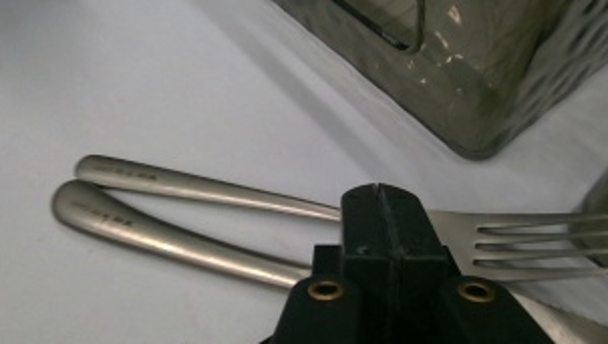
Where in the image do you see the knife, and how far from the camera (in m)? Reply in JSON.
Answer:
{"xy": [158, 236], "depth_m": 0.157}

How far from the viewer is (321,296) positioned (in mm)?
66

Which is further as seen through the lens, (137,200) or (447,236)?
(137,200)

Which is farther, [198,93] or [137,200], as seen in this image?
[198,93]

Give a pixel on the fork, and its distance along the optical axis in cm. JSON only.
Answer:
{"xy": [530, 246], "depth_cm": 13.7}

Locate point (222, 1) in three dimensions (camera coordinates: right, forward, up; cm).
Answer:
(-4.2, 23.4, 8.9)

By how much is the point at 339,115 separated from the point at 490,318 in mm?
128

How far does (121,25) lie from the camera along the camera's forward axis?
0.235 m

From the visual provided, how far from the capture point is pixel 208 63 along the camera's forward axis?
0.684 feet

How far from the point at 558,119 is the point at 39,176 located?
0.210m

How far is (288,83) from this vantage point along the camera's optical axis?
0.636 feet

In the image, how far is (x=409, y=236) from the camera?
77mm

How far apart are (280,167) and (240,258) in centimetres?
4.0

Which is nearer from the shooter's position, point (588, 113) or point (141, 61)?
point (588, 113)

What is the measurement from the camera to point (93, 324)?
0.485 feet

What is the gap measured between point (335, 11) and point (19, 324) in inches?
6.35

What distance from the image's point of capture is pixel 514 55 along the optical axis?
0.117 m

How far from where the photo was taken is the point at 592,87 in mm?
169

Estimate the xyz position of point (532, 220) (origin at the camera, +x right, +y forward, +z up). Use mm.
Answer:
(75, 138, -16)
